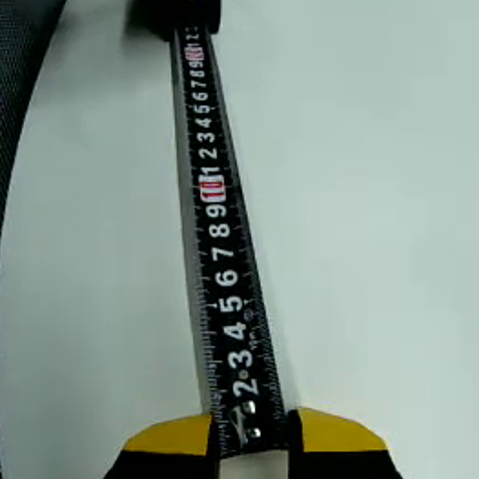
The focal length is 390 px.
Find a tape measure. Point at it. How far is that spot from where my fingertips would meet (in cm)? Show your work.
Where the fingertips would meet: pixel (266, 396), depth ~ 12.5 cm
Tape measure: pixel (234, 334), depth ~ 12.3 cm
Ahead = object depth - fingertip depth = 12.3 - 12.5 = -0.2 cm
Right of the fingertips ~ -1.1 cm
Down from the fingertips ~ -2.4 cm
Straight-line distance = sqrt(ahead**2 + right**2 + down**2) = sqrt((-0.2)**2 + (-1.1)**2 + (-2.4)**2) = 2.6 cm
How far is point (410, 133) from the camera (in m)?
0.184
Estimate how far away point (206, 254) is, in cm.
14.2
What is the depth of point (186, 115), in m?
0.183
